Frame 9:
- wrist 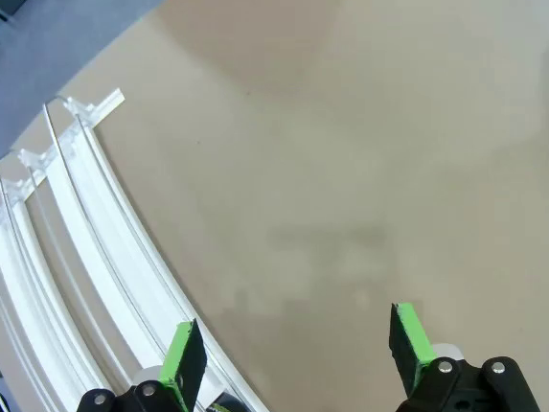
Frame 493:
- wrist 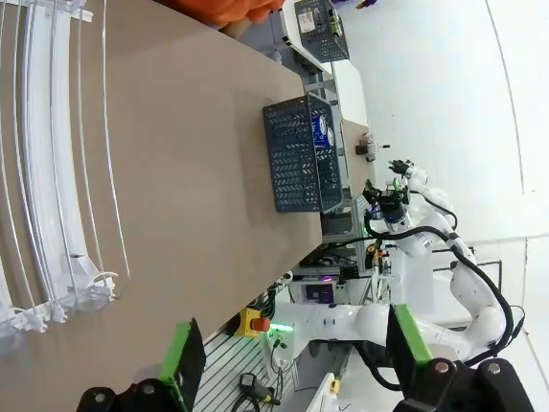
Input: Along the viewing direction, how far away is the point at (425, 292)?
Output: About 2.455 meters from the camera.
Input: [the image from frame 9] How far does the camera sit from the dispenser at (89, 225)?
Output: Estimated at 0.277 meters.
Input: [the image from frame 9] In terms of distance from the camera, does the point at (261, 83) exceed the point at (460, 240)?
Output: yes
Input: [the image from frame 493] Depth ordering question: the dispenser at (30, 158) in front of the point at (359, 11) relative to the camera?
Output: yes
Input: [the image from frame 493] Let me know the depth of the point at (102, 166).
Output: The depth is 0.415 meters.
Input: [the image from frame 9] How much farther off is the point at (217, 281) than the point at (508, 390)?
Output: Roughly 0.182 meters.
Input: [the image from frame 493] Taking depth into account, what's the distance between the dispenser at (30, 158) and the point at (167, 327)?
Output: Around 0.315 meters.
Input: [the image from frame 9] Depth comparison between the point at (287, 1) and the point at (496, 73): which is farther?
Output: Probably the point at (287, 1).
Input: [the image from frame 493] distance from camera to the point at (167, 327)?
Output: I'd estimate 0.491 meters.
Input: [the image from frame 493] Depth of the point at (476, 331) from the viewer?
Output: Roughly 0.784 meters from the viewpoint.
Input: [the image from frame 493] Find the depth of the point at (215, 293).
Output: 0.619 meters, roughly.
